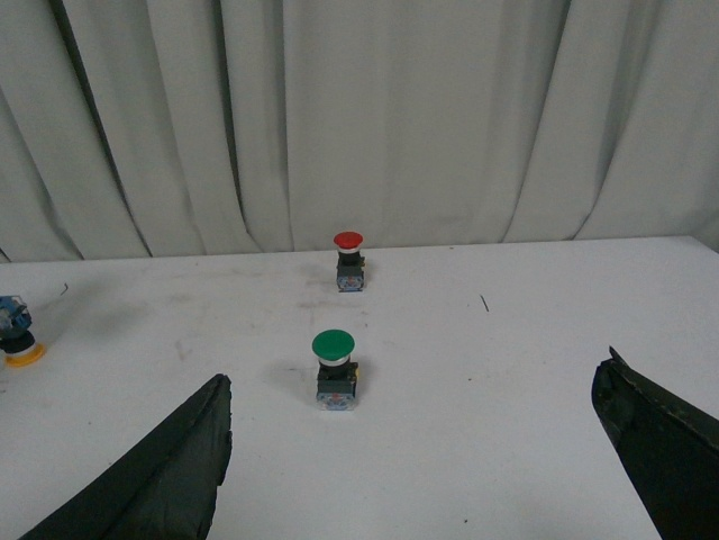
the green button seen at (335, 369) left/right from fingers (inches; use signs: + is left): 1.2
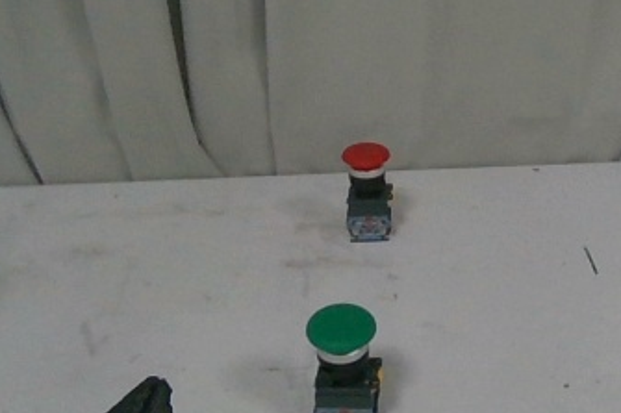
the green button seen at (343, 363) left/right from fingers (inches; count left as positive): 1.2
